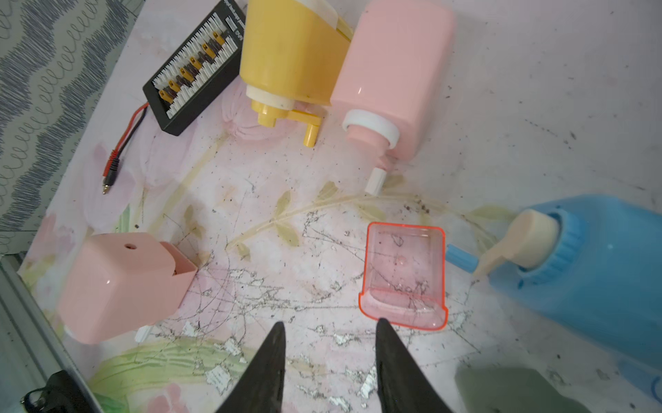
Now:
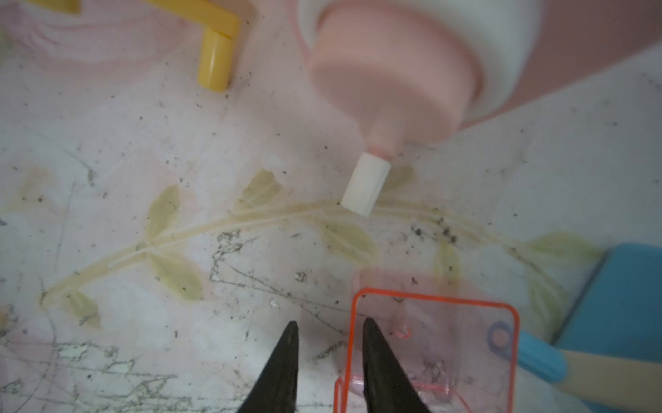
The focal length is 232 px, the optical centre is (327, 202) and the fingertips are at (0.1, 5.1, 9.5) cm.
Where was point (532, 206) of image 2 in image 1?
[471, 192]
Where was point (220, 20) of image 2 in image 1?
[312, 120]
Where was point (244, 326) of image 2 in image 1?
[318, 260]
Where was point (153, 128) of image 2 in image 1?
[281, 165]
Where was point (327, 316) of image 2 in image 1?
[360, 255]
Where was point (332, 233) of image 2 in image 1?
[363, 210]
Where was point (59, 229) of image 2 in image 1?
[237, 213]
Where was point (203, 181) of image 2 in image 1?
[301, 188]
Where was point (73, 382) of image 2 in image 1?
[234, 290]
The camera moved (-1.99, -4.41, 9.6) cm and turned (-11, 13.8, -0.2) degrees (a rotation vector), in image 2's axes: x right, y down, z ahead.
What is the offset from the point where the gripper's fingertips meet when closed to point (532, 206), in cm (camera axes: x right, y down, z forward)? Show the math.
Same point in image 1: (471, 192)
Lens distortion: small
Without the rotation = (471, 192) rotated by (11, -13.8, 0.2) degrees = (405, 150)
Parallax in x = 405 - 532 = -127 px
Pixels from centre = 405 - 327 = 78 px
Depth = (focal length * move right - pixels from centre * move ahead) / parallax = (232 * (-1.99) - 78 * 9.6) / (-127) = (-461.68 - 748.8) / (-127) = -1210.48 / (-127) = 9.5 cm
Right of the camera = (x - centre x) * depth / focal length = (532 - 327) * 9.5 / 232 = 8.4 cm
Down from the camera = (y - centre y) * depth / focal length = (206 - 202) * 9.5 / 232 = 0.2 cm
Offset = (right, down, depth) - fingertips = (8.4, 0.2, 9.5) - (0.1, 5.1, 9.5) = (8.3, -4.9, 0.0) cm
Between the fingers? no
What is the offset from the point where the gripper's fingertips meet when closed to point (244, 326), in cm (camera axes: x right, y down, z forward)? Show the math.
Same point in image 1: (318, 260)
Lens distortion: small
Without the rotation = (318, 260) rotated by (11, -13.8, 0.2) degrees = (261, 215)
Parallax in y = 215 - 326 = -111 px
Pixels from centre = 215 - 202 = 13 px
Depth = (focal length * move down - pixels from centre * move ahead) / parallax = (232 * (-4.41) - 13 * 9.6) / (-111) = (-1023.12 - 124.8) / (-111) = -1147.92 / (-111) = 10.3 cm
Right of the camera ~ -3.7 cm
Down from the camera ~ 5.2 cm
Offset = (right, down, depth) - fingertips = (-3.7, 5.2, 10.3) - (0.1, 5.1, 9.5) = (-3.8, 0.1, 0.8) cm
Between the fingers? maybe
